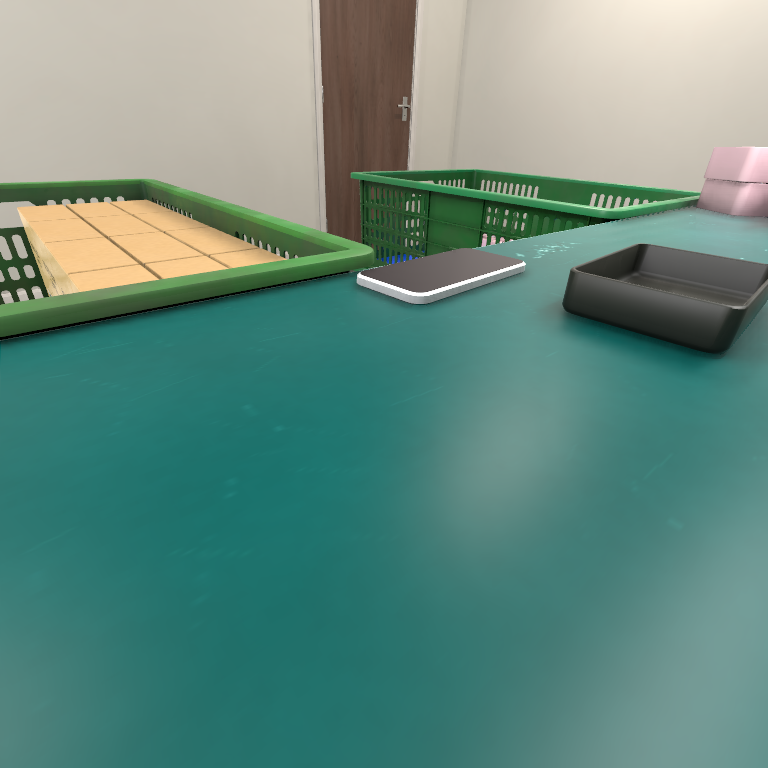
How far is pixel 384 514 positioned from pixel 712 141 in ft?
10.510

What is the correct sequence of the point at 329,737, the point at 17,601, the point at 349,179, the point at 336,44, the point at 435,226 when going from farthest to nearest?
the point at 349,179
the point at 336,44
the point at 435,226
the point at 17,601
the point at 329,737

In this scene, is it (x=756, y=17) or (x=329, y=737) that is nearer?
(x=329, y=737)

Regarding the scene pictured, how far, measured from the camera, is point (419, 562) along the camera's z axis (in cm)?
12.4

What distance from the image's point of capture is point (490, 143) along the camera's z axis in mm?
3404

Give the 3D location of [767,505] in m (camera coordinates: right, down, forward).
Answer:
(0.130, 0.041, 0.148)

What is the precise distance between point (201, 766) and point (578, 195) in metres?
1.295

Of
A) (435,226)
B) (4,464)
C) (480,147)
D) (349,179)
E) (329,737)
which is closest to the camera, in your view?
(329,737)

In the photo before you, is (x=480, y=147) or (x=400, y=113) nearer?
(x=400, y=113)

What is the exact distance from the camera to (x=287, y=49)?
8.373 feet

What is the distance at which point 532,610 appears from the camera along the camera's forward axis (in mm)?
112

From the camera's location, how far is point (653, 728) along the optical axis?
0.091 metres

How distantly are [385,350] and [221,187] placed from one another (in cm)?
281.9

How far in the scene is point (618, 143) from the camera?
108.04 inches

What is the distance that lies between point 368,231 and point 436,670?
1168 mm

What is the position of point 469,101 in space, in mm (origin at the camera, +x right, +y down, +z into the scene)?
(672, -2221, 3432)

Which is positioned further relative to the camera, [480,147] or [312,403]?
[480,147]

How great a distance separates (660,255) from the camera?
0.367 m

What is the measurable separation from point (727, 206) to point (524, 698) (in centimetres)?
93.7

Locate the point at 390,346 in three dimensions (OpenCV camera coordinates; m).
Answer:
(0.004, -0.021, 0.248)

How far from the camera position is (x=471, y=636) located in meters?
0.106

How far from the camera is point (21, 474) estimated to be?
0.149 meters

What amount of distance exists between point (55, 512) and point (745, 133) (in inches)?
127.38
